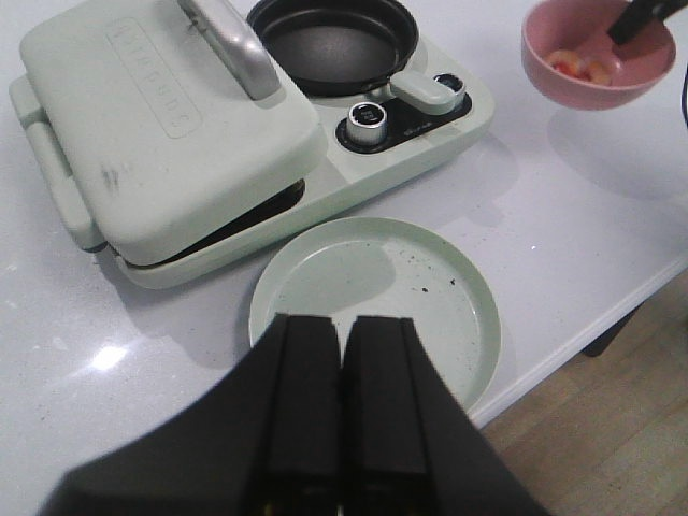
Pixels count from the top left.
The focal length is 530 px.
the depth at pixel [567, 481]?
Roughly 108.3 cm
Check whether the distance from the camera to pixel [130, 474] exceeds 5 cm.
Yes
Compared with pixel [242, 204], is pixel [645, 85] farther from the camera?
Yes
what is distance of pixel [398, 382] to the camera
Roughly 9.1 cm
